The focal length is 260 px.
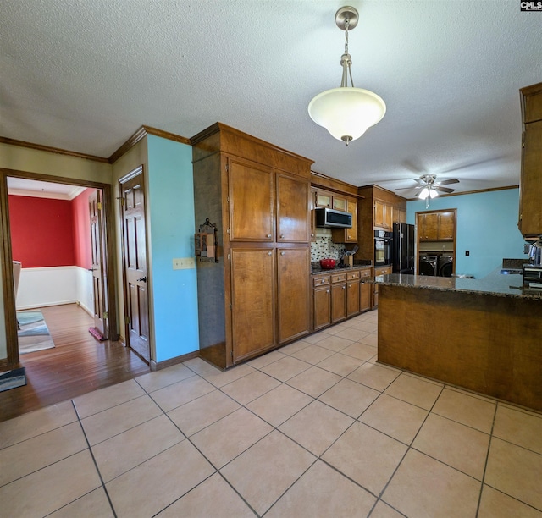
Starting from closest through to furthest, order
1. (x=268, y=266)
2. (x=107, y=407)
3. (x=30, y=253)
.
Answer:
(x=107, y=407) → (x=268, y=266) → (x=30, y=253)

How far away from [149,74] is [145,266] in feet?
5.61

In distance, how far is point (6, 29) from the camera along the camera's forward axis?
1316 mm

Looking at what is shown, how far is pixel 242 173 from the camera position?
8.66 feet

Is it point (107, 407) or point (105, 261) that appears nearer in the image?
point (107, 407)

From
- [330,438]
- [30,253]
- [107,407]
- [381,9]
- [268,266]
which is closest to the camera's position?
[381,9]

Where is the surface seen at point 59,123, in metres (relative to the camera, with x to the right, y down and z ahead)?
(-1.89, -1.21, 2.30)

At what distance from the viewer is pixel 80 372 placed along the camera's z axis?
263 cm

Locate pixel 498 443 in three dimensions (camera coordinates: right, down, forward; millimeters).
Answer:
(1428, 1157, 1620)

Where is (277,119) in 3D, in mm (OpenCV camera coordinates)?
(57, -1254, 2322)

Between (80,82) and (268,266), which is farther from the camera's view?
(268,266)

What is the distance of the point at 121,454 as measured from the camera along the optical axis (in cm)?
159

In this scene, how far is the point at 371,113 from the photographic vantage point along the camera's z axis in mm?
1312

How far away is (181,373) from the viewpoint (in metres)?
2.58

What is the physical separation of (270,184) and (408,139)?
1.56m

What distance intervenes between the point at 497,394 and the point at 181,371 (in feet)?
9.18

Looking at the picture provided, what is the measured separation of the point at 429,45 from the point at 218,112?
5.00ft

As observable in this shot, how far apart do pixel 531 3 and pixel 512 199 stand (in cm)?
517

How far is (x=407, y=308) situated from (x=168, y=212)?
8.54ft

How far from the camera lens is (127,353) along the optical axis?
10.2ft

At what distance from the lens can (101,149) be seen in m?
2.96

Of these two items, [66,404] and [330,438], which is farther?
[66,404]

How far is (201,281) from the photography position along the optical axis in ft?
9.34
